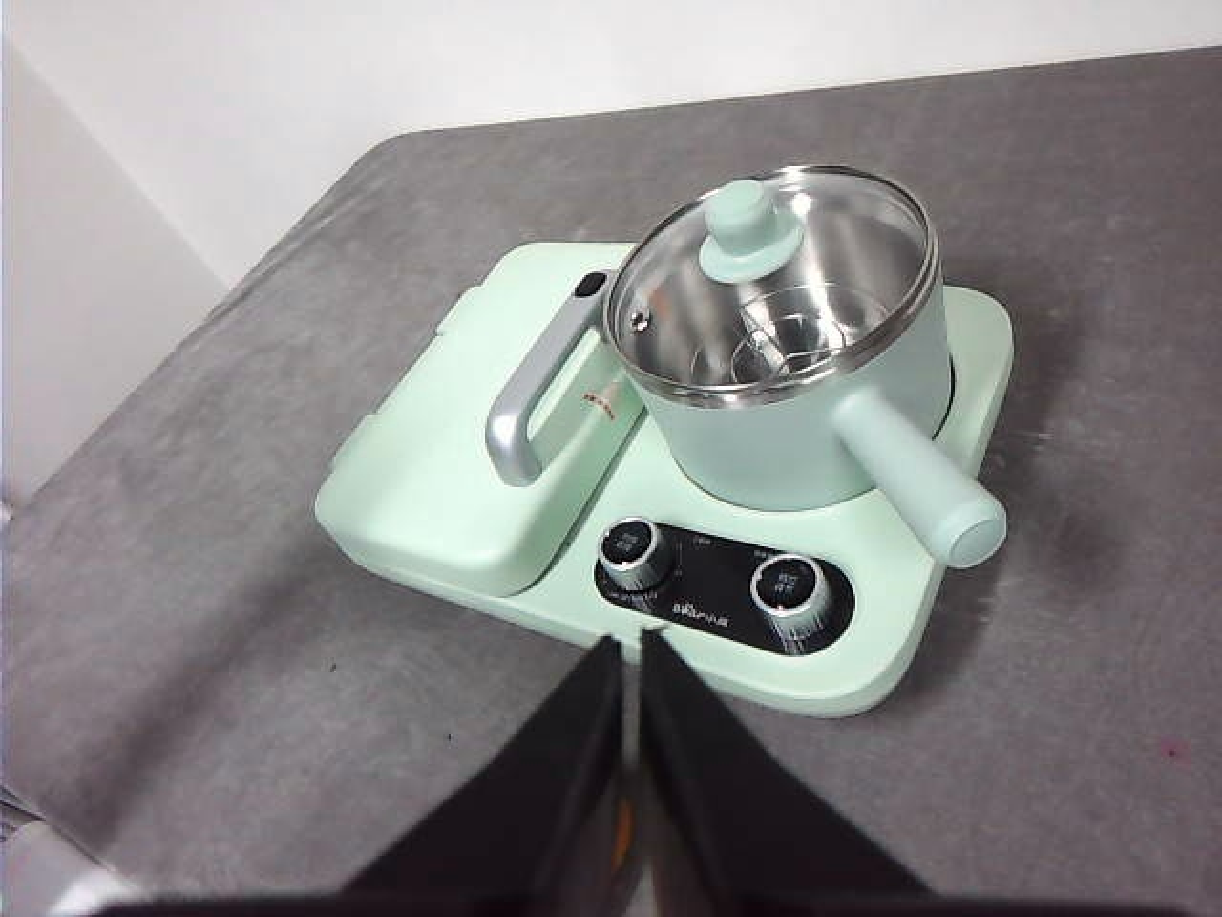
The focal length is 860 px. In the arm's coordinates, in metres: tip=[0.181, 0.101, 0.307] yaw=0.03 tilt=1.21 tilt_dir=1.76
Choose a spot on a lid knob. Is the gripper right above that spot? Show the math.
Lid knob: at (753, 237)
Spot straight below the gripper: below the picture
Offset right in the picture ≈ 0.016 m
Offset up in the picture ≈ 0.273 m
Picture right, in the arm's axes = (cos(yaw), sin(yaw)) = (cos(0.03), sin(0.03)) = (1.000, 0.030)
Picture up, in the arm's axes = (-sin(yaw), cos(yaw)) = (-0.030, 1.000)
Move = offset right × picture right + offset up × picture up = 0.016 × (1.000, 0.030) + 0.273 × (-0.030, 1.000) = (0.008, 0.273) m
Target = tip + move = (0.181, 0.101) + (0.008, 0.273) = (0.189, 0.374) m
Distance to move = √(0.008² + 0.273²) = 0.273 m
Lined up (within 0.02 m)? 0.273 ≥ 0.02, so no
